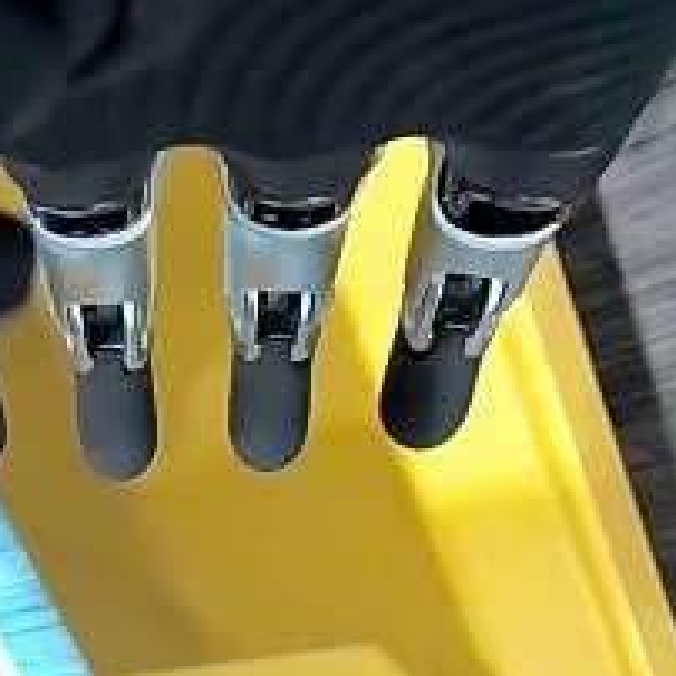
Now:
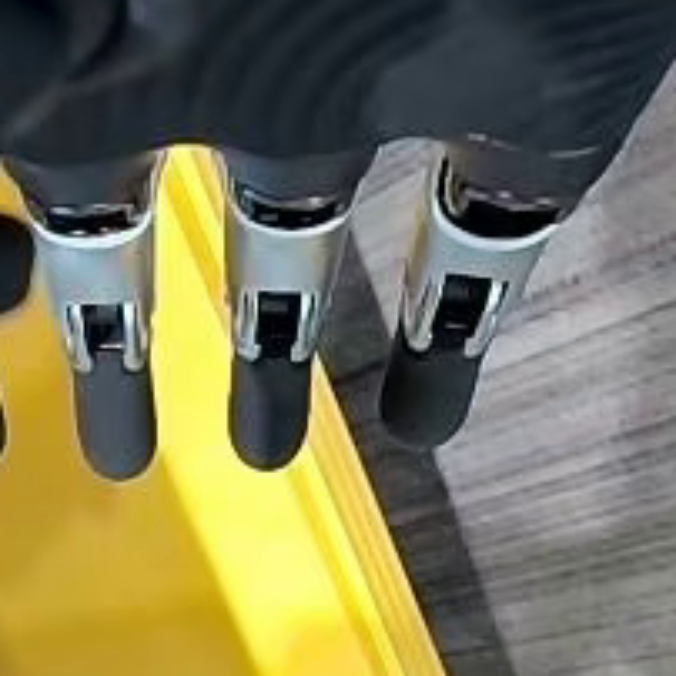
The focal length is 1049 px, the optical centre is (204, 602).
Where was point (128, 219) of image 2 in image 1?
on the gripper
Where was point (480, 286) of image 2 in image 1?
on the gripper
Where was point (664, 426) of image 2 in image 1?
out of view
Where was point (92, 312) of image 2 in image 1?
on the gripper
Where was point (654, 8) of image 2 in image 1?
on the gripper
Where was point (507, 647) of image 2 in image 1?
out of view
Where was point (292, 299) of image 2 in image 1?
on the gripper
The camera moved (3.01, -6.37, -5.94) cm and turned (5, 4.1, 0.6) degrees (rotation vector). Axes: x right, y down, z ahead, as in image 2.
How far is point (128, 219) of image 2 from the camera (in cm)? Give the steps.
Same point in image 1: it moves with the camera, so can't triangulate
Depth by eye ~ 13.8 cm
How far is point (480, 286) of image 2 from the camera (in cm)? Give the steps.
Same point in image 1: it moves with the camera, so can't triangulate
Depth by eye ~ 13.6 cm
